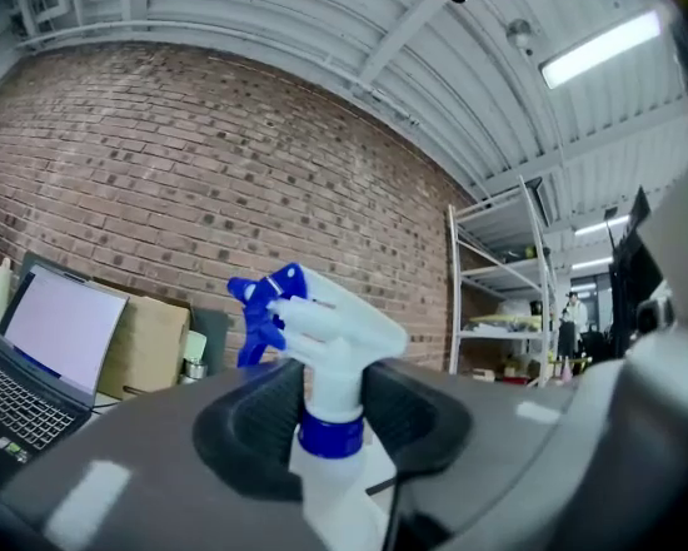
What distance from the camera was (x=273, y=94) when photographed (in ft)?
2.404

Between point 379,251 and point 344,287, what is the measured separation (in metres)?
0.295

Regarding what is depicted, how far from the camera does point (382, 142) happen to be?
1144mm

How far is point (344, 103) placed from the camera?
1.014 metres

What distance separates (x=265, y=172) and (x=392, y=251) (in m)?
0.751

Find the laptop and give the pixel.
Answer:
[36, 352]

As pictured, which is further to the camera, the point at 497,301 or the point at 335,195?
the point at 497,301

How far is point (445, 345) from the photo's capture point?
4.080 feet

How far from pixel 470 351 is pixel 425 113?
2.185m

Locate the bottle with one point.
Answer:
[332,334]

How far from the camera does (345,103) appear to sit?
1021mm

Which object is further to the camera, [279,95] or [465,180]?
[465,180]

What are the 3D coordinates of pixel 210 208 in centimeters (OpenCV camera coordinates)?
(-48.3, -24.3, 56.4)

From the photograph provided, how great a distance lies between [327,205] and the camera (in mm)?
837

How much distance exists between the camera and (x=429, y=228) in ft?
4.208

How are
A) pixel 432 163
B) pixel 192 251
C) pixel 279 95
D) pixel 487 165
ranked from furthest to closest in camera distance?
pixel 487 165 > pixel 432 163 > pixel 279 95 > pixel 192 251

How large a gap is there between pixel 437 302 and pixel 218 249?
4.204 feet

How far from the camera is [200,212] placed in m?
0.543

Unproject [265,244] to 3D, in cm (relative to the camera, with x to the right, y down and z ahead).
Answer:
(-29.4, -11.5, 66.7)
